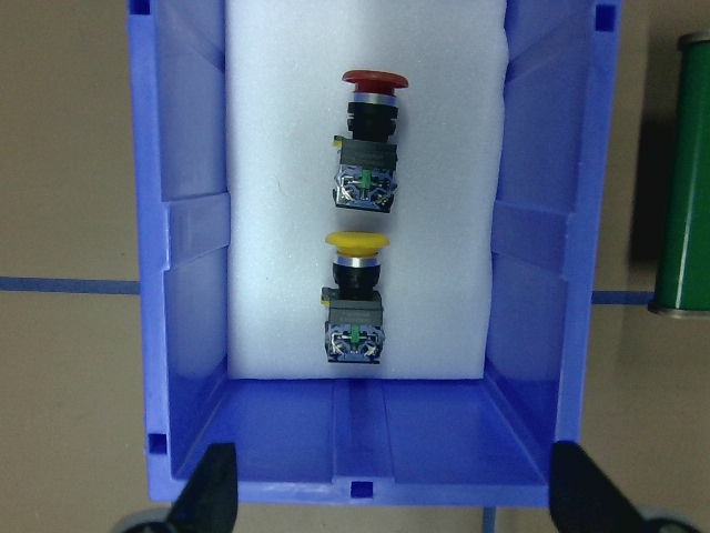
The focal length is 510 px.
Reading the picture upward from its lower edge, which comes last, the red button at x=366, y=140 or the yellow button at x=355, y=300?
Answer:
The red button
Suppose the picture is shown in a mirror. Does the blue plastic bin at x=183, y=223 then appear on the right?
Answer:
Yes
